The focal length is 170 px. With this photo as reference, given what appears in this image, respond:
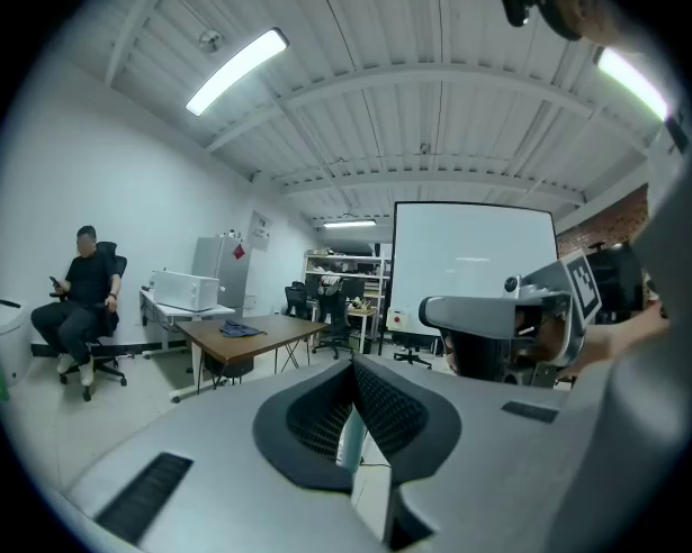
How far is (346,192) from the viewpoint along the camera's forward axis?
3.022 m

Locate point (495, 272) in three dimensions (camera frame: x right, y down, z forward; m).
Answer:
(0.925, -0.022, 0.841)

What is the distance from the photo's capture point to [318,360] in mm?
2294

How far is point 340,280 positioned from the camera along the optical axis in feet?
8.448

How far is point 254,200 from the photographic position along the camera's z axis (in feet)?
7.973

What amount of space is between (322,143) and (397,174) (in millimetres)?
1153

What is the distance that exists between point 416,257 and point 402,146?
1.713 m

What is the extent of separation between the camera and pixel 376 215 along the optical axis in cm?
387.0

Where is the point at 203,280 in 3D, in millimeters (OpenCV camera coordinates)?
(-1027, 30, 1020)

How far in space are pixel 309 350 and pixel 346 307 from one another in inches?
37.26

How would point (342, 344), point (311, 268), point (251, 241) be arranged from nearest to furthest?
point (251, 241)
point (342, 344)
point (311, 268)

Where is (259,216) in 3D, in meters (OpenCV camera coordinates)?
(-1.447, -0.999, 2.575)

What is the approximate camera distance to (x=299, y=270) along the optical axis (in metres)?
3.897

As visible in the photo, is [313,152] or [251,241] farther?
[251,241]

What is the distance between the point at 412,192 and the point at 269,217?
2593 millimetres

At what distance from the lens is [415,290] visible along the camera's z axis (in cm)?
98.2

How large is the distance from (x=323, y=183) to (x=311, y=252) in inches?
73.16

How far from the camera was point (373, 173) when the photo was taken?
2.344 meters

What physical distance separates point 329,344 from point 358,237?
2812 millimetres

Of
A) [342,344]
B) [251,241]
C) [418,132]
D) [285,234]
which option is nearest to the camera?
[418,132]

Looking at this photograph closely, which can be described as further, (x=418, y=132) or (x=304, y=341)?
(x=304, y=341)

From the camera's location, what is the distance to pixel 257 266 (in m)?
2.659
